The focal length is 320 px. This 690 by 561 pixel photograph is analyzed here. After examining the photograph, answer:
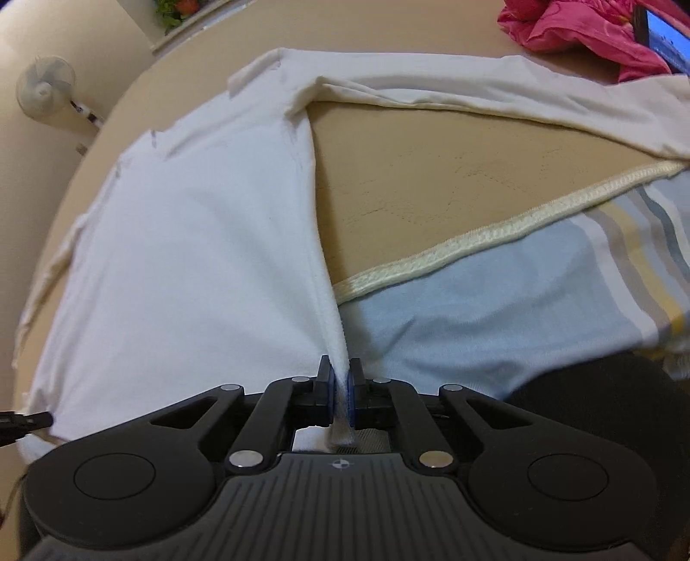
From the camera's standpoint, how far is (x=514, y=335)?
0.599ft

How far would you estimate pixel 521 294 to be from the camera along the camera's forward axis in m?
0.192

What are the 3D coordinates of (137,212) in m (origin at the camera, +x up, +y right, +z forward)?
(0.115, -0.299, 0.396)

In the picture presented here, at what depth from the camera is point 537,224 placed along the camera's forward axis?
20.6cm

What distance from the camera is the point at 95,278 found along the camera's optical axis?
0.373 metres

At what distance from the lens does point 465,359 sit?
0.618ft

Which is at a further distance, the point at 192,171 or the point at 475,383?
the point at 192,171

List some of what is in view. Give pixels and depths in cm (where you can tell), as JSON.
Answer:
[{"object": "bed", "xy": [431, 181], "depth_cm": 25.7}, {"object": "fan", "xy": [45, 88]}]

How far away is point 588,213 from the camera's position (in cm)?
19.4

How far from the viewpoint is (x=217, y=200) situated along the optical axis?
32.3cm

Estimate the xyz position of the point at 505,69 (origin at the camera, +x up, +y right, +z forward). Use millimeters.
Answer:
(248, 185, 262)

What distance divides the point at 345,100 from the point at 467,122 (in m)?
0.144

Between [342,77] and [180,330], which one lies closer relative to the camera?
[180,330]

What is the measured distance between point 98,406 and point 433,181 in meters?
0.432

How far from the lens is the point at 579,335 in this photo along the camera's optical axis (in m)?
0.162

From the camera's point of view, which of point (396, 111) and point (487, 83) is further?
point (396, 111)

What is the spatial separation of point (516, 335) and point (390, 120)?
9.86 inches

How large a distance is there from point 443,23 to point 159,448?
62.5 centimetres
